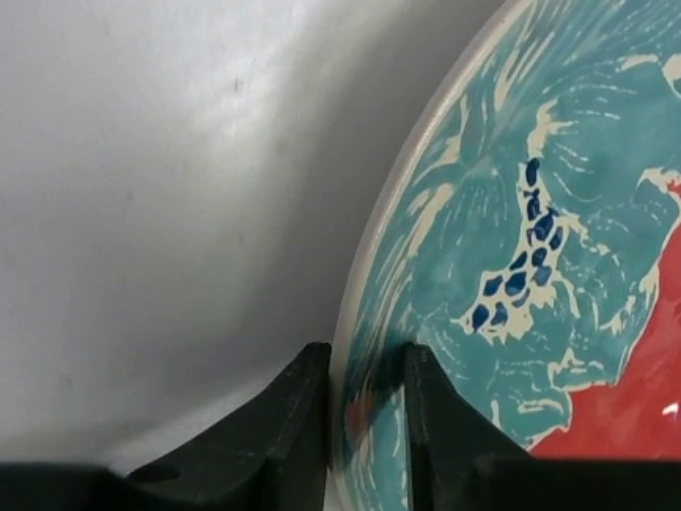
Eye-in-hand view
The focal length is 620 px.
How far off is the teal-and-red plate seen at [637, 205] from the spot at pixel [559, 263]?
Looks like 3.1 centimeters.
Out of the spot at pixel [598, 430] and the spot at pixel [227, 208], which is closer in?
the spot at pixel [227, 208]
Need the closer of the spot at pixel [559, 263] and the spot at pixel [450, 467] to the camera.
I'd say the spot at pixel [450, 467].
